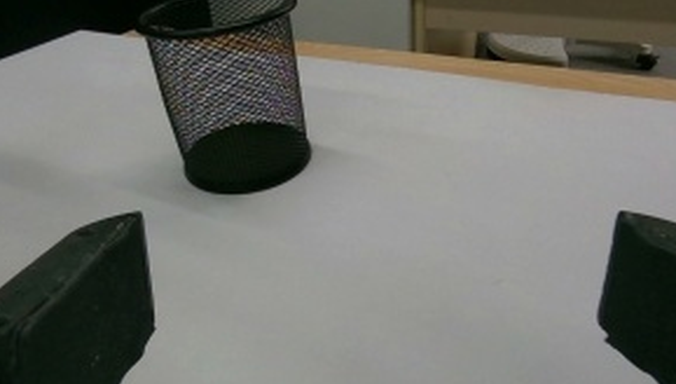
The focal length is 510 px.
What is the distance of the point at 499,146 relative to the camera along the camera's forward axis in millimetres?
322

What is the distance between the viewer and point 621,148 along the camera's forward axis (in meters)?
0.308

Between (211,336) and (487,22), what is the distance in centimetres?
141.7

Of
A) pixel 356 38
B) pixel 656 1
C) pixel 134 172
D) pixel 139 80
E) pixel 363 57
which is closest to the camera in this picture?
pixel 134 172

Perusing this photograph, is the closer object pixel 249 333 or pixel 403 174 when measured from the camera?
pixel 249 333

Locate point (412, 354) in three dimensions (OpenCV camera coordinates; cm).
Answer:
(2.9, 6.3, 19.6)

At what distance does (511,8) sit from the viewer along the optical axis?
1383 mm

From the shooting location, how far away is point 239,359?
201mm

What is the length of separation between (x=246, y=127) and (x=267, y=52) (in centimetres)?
4.3

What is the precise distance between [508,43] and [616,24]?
27.74 inches

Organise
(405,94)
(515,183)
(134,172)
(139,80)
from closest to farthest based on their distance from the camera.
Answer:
(515,183) → (134,172) → (405,94) → (139,80)

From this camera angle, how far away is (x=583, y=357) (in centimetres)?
18.8

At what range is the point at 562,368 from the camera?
0.608ft

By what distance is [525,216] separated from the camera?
0.859ft

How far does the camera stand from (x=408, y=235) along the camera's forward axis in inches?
10.10

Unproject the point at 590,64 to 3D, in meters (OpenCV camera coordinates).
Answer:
(0.929, -0.469, 1.884)

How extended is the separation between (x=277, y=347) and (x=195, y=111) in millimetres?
139

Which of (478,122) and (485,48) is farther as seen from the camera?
(485,48)

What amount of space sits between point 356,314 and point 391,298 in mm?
18

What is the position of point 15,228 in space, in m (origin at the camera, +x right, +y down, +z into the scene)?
(-0.188, 0.021, 0.291)

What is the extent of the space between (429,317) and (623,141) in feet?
0.627

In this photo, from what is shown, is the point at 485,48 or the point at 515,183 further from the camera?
the point at 485,48

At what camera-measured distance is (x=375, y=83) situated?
42.4cm
